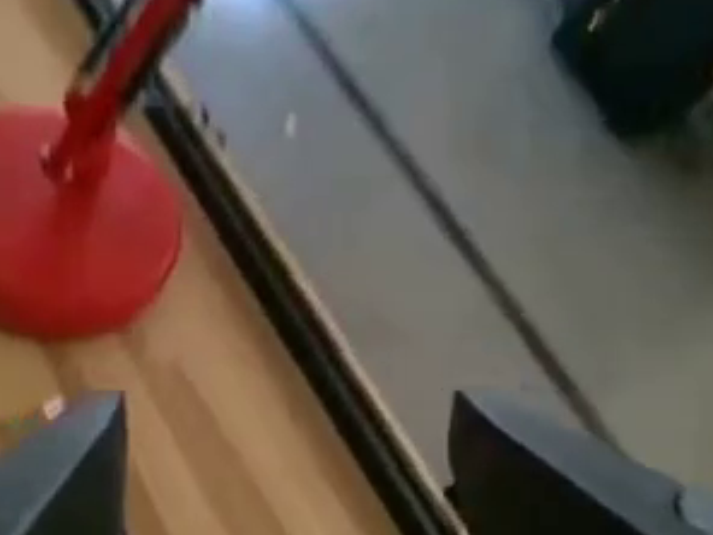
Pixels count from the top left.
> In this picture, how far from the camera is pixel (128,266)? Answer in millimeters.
The camera is 411 mm from pixel (128,266).
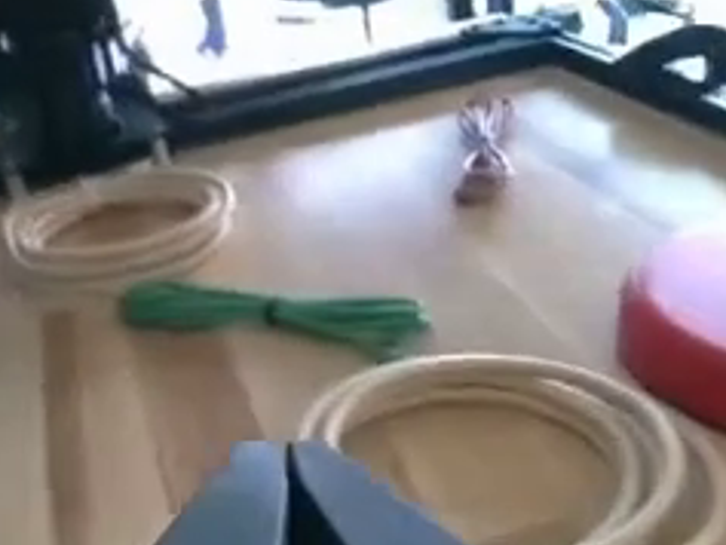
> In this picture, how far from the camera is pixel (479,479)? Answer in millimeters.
The camera is 361 mm from pixel (479,479).
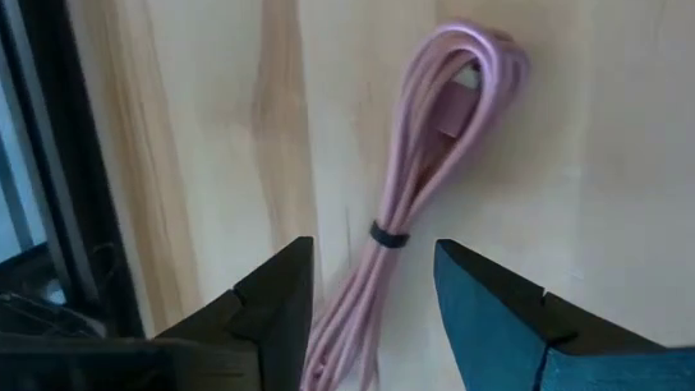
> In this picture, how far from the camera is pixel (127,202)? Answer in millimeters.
The camera is 194 mm from pixel (127,202).
